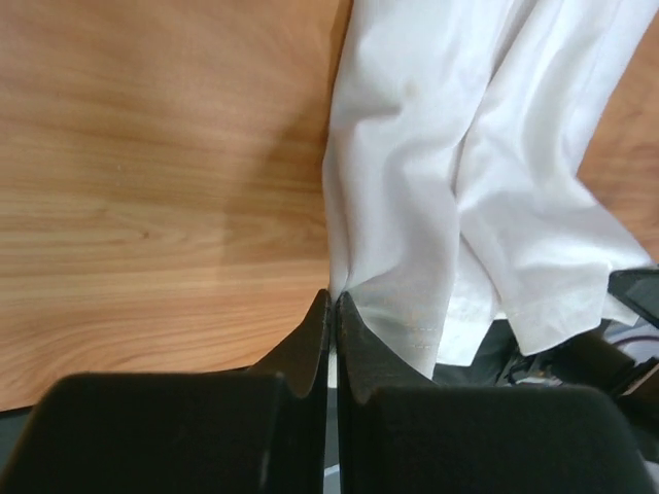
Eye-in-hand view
Operator: Tell me if the spot at (136,387) is farther away than the spot at (306,266). Format: JSON
Robot: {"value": false}
Operator: What's the camera depth reading for the spot at (581,249)? Give it in mm. A rough figure will do. Format: JSON
Robot: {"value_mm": 216}
Operator: In terms of distance from the camera, does the spot at (70,121) exceed the spot at (163,356)? Format: JSON
Robot: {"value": false}
